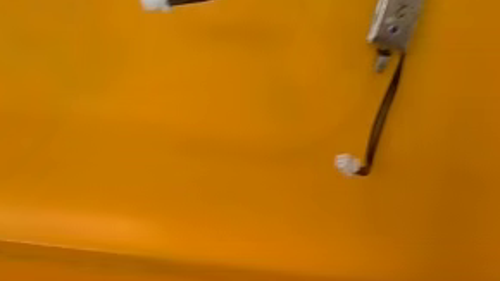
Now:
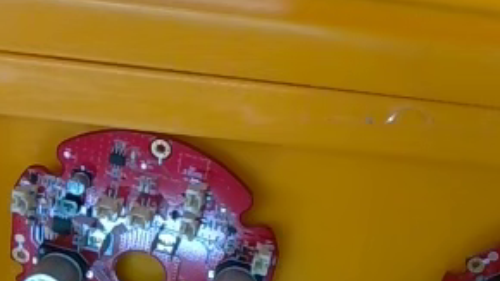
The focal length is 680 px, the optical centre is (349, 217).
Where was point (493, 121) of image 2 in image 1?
out of view
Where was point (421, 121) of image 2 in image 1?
out of view
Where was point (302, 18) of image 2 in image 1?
out of view
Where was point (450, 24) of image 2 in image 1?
out of view
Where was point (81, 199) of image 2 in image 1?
out of view
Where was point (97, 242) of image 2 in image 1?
out of view
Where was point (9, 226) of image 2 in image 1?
out of view
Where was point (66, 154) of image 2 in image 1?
out of view
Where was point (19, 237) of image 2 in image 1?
out of view
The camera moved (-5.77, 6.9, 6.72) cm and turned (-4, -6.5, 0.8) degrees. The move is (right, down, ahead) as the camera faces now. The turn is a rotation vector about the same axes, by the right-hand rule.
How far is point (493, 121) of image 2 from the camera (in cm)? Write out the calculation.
In image 1: out of view, so can't triangulate
Estimated depth ≈ 16.8 cm
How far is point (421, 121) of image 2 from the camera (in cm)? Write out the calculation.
In image 1: out of view, so can't triangulate
Estimated depth ≈ 16.8 cm
